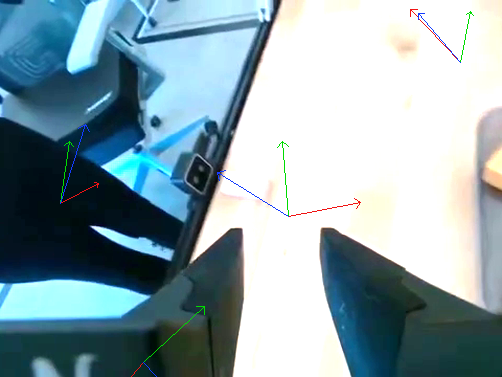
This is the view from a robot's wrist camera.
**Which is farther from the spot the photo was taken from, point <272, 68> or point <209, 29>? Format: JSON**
{"result": "point <209, 29>"}

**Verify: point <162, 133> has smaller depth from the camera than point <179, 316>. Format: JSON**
{"result": false}

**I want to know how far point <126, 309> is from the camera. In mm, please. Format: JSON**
{"result_mm": 1418}

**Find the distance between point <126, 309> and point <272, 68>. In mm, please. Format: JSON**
{"result_mm": 1253}

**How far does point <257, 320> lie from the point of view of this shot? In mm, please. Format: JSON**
{"result_mm": 369}

